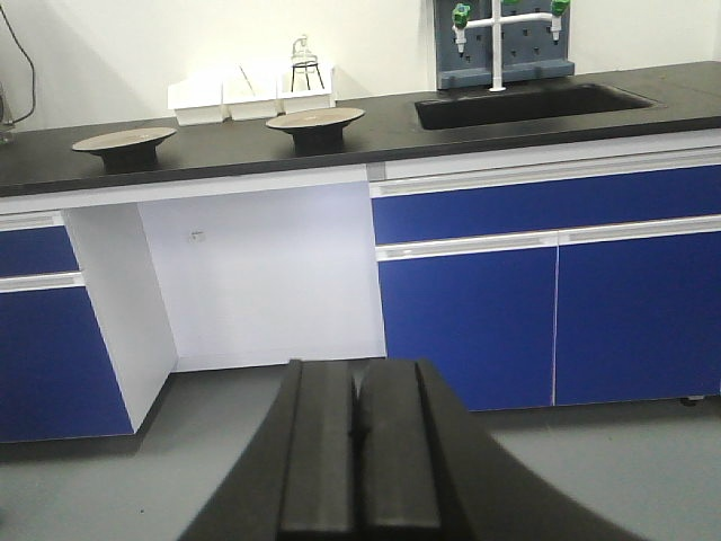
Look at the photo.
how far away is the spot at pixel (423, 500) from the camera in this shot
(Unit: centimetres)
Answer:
about 7.8 centimetres
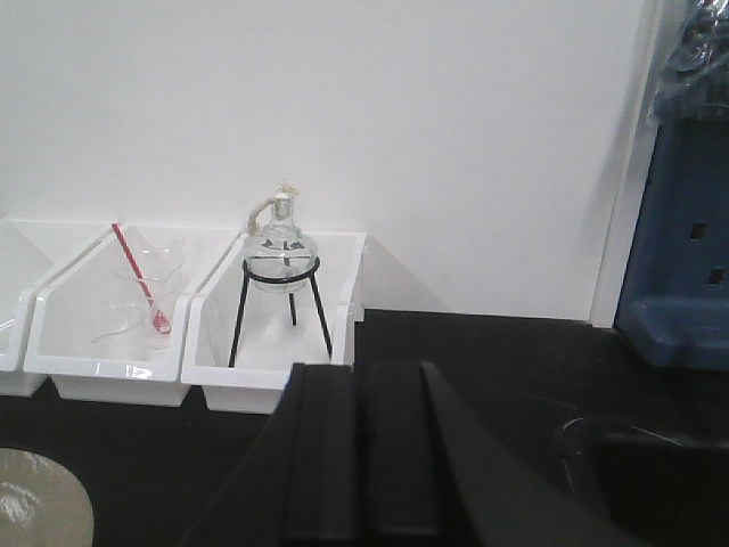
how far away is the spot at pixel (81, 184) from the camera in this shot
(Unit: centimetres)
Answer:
about 72.1 centimetres
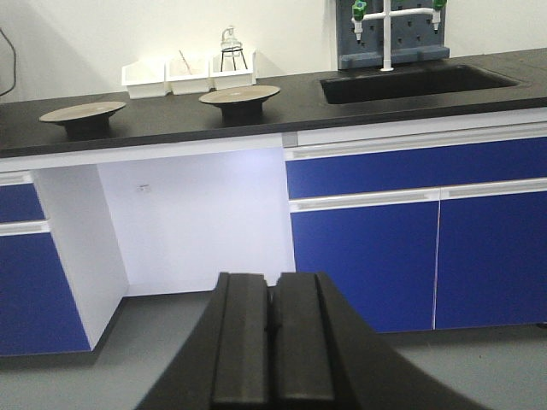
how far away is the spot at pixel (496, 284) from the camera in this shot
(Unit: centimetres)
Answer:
about 119.8 centimetres
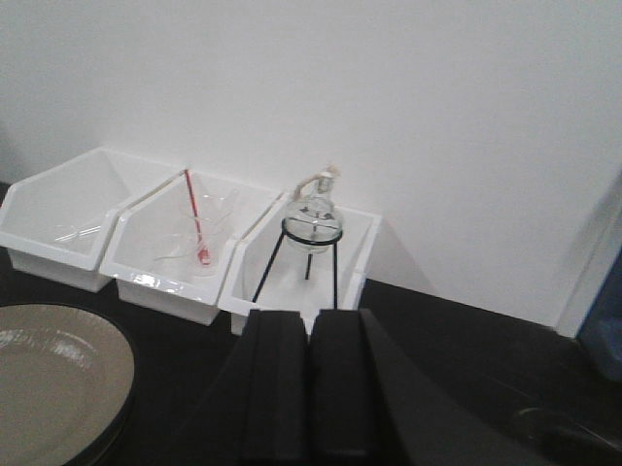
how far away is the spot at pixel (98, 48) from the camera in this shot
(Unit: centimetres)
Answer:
about 73.3 centimetres
